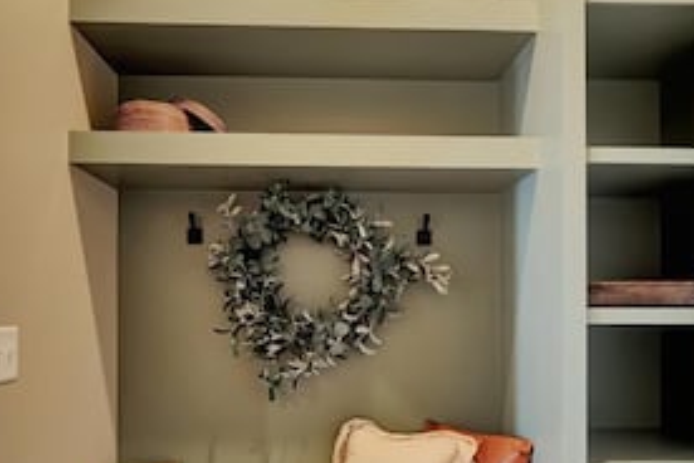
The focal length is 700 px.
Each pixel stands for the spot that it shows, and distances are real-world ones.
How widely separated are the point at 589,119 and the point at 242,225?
1253 millimetres

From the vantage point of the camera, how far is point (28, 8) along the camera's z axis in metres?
1.76

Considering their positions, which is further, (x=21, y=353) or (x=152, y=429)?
(x=152, y=429)

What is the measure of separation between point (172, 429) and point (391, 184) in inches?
43.6

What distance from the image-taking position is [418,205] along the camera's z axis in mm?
2439

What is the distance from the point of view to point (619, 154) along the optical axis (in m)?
1.85

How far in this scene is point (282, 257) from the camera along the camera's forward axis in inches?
93.8

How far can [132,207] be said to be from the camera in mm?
2397

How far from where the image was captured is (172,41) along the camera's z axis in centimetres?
217

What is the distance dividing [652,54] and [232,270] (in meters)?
1.50

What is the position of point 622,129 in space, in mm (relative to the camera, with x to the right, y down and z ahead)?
(957, -341, 2479)

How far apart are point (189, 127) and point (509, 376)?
4.23ft

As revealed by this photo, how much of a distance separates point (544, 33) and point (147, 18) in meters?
1.11

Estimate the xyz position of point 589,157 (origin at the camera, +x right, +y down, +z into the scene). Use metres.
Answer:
(0.63, -0.18, 1.84)

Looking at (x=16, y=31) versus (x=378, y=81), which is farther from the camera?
(x=378, y=81)

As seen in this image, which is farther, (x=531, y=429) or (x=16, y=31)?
(x=531, y=429)

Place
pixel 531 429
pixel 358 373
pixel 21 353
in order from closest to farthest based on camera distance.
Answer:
1. pixel 21 353
2. pixel 531 429
3. pixel 358 373

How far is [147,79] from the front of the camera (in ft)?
8.07

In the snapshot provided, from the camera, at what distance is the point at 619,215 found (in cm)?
245

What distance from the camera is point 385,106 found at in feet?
8.17

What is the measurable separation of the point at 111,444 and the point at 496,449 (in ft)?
4.03

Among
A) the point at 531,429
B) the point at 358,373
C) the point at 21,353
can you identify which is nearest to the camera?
the point at 21,353

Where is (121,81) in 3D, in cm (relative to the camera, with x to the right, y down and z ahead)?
(-76, -49, 244)
